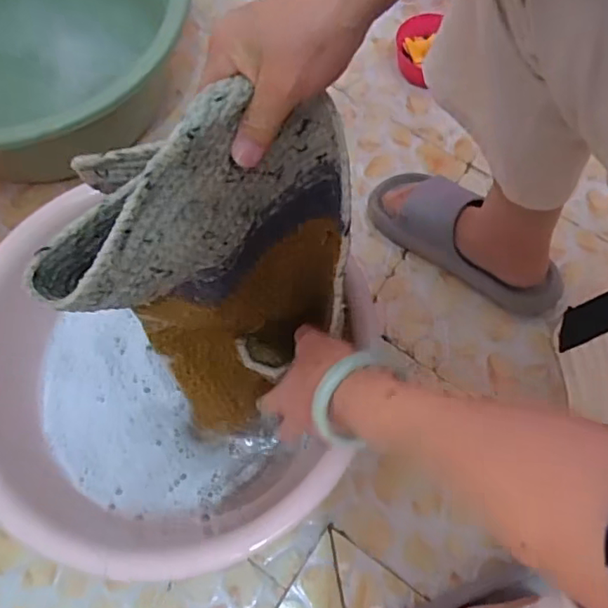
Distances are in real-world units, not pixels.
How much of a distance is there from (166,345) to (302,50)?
337mm

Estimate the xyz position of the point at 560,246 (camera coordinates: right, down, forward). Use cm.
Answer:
(34.6, -7.8, 73.0)

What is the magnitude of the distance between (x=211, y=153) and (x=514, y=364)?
494mm

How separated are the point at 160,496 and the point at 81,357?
17.8 cm

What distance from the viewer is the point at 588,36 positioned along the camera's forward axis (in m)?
0.343

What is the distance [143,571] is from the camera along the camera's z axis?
0.441 m

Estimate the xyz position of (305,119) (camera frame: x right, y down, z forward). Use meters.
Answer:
(0.001, -0.122, 0.358)

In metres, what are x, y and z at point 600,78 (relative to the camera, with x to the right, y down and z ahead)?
(0.198, -0.150, 0.361)

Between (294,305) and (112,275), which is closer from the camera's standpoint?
(112,275)

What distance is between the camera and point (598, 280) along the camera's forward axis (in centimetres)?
71.0

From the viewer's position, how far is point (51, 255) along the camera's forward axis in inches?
13.15

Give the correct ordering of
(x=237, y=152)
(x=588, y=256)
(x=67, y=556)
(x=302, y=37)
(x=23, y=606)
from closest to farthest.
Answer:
(x=302, y=37) → (x=237, y=152) → (x=67, y=556) → (x=23, y=606) → (x=588, y=256)

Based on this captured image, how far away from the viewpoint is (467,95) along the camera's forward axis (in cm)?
49.5

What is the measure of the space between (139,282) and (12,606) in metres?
0.429

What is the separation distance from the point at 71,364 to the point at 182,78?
0.465m

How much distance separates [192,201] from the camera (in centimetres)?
34.8

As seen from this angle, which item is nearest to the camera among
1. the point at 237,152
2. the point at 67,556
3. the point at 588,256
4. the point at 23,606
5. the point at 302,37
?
the point at 302,37

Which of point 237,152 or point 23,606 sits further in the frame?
point 23,606

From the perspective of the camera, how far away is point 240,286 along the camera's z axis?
0.481 m

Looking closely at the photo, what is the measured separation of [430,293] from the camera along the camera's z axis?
28.15 inches

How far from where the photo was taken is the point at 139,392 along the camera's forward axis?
0.606 m

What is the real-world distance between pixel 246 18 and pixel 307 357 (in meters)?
0.236

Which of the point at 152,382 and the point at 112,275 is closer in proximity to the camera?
the point at 112,275
